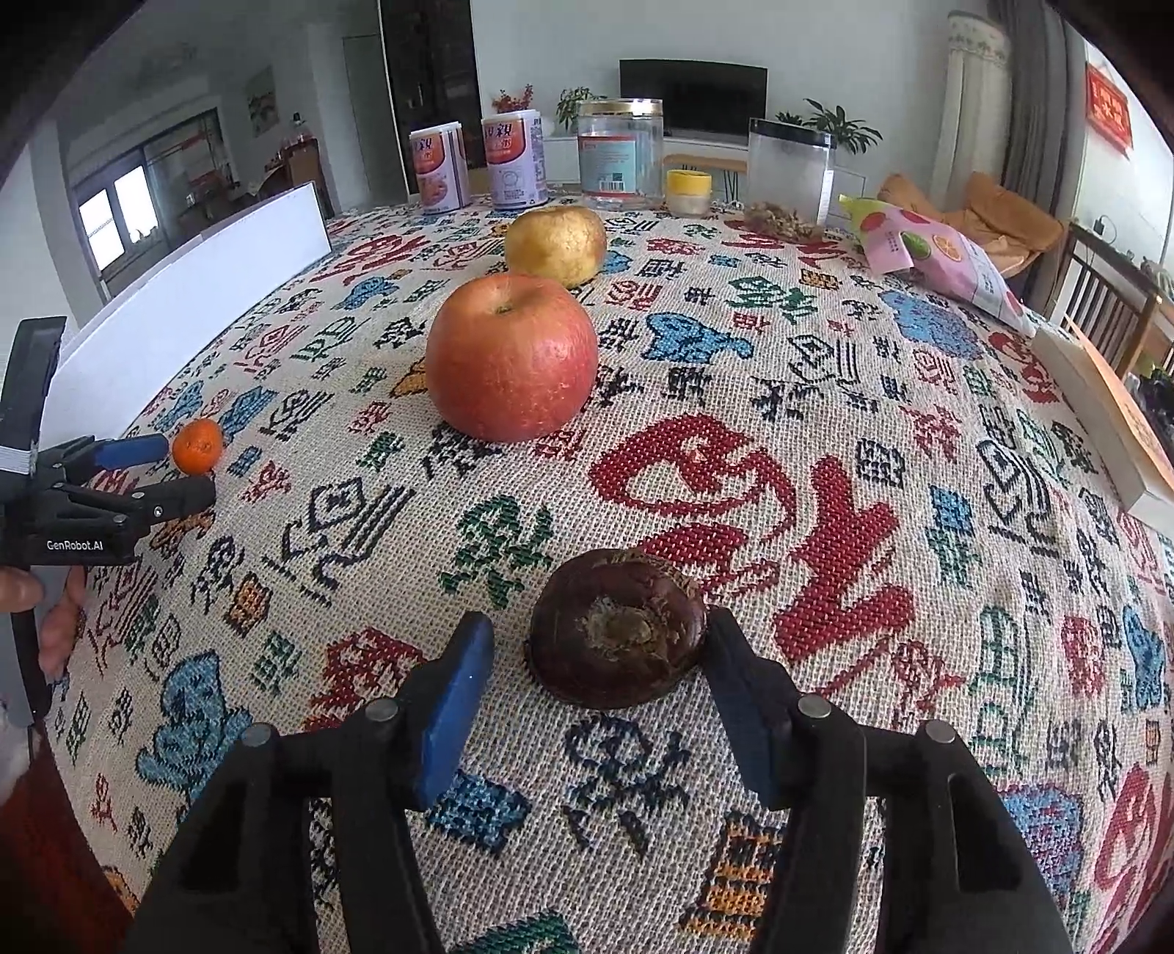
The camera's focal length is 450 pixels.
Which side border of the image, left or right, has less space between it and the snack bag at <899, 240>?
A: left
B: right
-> B
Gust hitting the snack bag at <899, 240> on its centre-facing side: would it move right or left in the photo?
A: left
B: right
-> B
